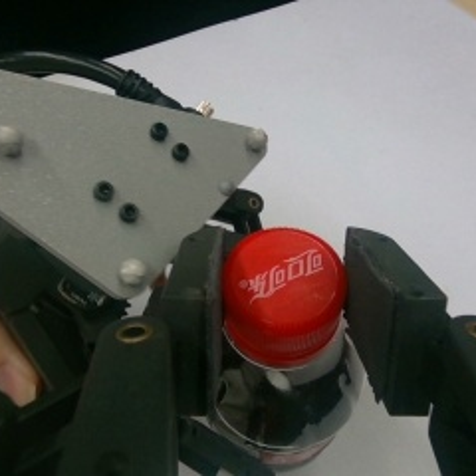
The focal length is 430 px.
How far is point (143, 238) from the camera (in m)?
0.117
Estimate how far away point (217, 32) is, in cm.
48.1
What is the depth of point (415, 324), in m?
0.074
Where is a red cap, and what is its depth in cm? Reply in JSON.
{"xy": [284, 280], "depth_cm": 9.4}
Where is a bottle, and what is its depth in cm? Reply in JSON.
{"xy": [292, 407], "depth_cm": 11.7}
